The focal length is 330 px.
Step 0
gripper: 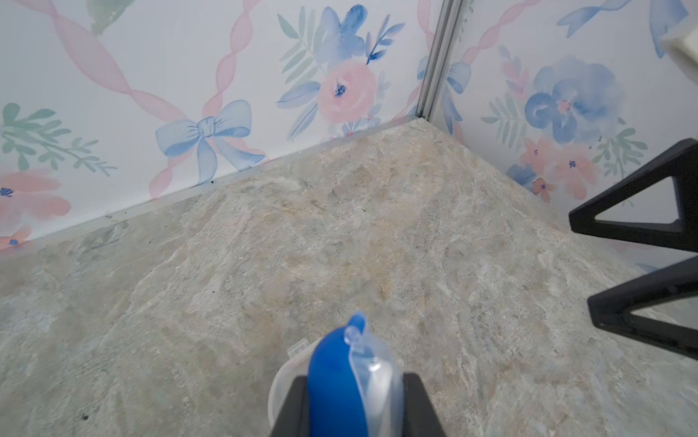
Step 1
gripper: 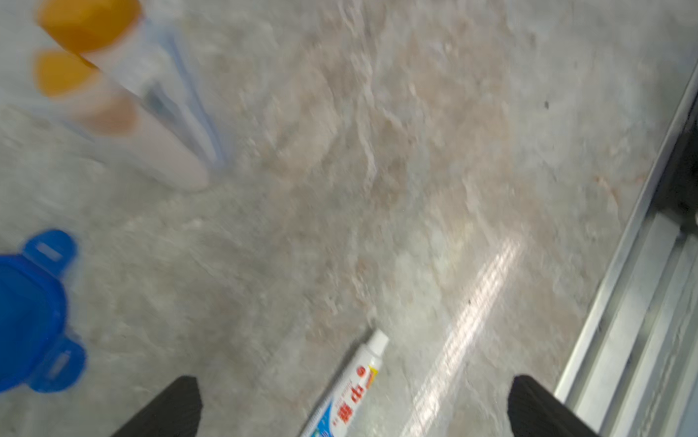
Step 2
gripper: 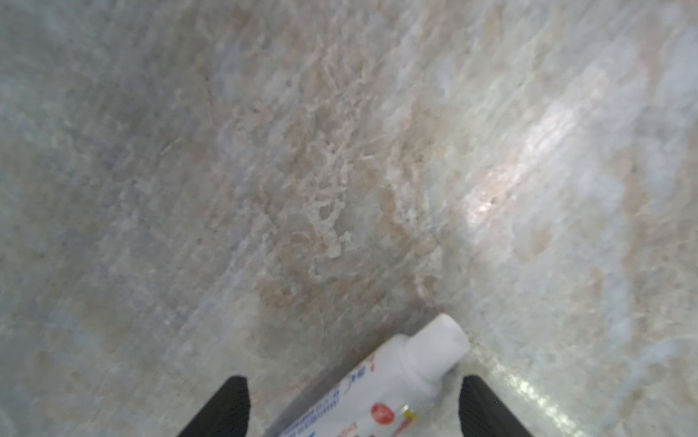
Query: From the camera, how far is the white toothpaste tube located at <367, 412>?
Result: Maybe 0.091 meters.
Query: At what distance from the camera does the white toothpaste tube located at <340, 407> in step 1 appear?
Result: It's about 0.224 meters away.
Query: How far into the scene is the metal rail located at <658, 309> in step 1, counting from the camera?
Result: 0.258 meters.
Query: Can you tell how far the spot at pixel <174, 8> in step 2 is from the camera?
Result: The depth is 0.078 meters.
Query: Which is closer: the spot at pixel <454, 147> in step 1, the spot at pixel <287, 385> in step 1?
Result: It looks like the spot at pixel <287, 385> in step 1 is nearer.
